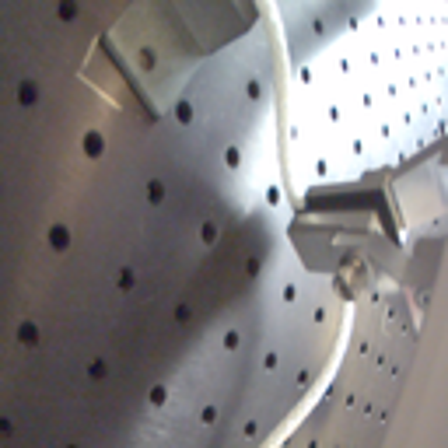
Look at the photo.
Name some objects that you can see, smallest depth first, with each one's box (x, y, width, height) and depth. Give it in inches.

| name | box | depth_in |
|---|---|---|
| white cable | [256, 0, 42, 206] | 4.4 |
| gray metal bracket | [102, 0, 154, 119] | 4.6 |

